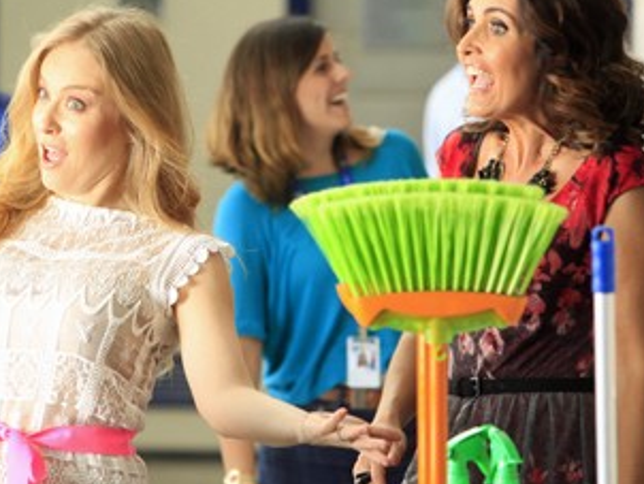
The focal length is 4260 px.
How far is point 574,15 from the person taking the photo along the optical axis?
583cm

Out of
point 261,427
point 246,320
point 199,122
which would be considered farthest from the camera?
point 199,122

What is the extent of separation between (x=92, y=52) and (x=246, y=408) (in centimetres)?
59

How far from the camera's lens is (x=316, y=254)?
7.65m

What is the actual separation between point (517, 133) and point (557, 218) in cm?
161

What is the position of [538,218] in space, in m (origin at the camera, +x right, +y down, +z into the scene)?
(0.22, -0.02, 4.28)

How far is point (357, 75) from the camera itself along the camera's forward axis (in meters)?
17.0

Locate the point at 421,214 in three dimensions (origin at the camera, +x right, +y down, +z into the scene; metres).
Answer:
(0.10, -0.03, 4.26)

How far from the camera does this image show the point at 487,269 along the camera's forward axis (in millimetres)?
4296

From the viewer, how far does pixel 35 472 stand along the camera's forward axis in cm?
531

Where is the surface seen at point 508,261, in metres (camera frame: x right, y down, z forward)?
(0.19, 0.02, 4.27)

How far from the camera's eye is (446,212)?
425 cm

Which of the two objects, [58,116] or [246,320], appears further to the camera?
[246,320]

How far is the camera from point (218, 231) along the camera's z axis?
308 inches

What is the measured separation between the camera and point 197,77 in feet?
56.5

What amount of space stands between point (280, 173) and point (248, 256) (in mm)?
184

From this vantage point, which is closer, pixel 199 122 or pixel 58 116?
pixel 58 116

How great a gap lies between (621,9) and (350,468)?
1.67m

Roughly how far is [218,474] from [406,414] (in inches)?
393

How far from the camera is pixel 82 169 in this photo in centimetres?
561

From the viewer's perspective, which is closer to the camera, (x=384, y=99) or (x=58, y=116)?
(x=58, y=116)

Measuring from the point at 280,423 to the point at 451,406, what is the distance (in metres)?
0.59

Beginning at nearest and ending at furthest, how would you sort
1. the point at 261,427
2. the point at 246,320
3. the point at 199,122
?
1. the point at 261,427
2. the point at 246,320
3. the point at 199,122
